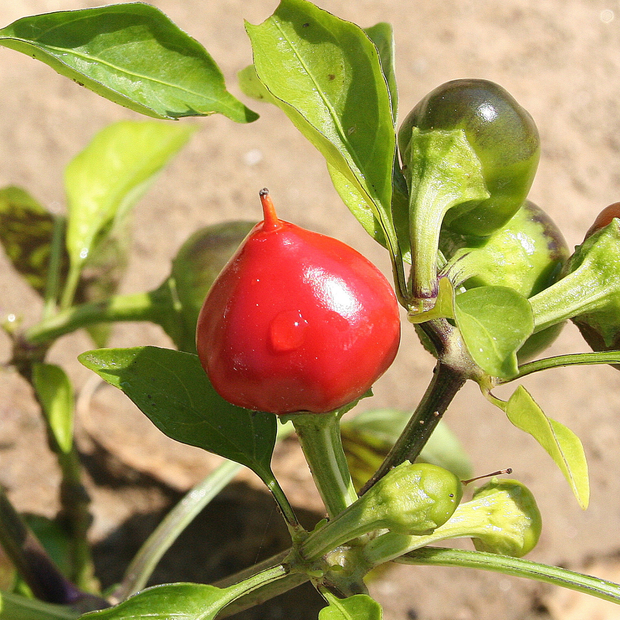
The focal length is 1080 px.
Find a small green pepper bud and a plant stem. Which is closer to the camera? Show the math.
Small green pepper bud: at (477, 521), depth ≈ 13.5 cm
Plant stem: at (97, 315), depth ≈ 18.8 cm
Compare the depths: 13.5 < 18.8
Closer to the camera: small green pepper bud
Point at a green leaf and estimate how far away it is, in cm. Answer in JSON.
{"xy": [186, 402], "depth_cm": 13.4}
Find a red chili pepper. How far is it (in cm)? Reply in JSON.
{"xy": [296, 322], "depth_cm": 11.8}
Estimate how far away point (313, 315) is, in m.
0.12
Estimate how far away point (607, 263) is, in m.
0.13
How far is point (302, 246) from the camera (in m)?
0.12
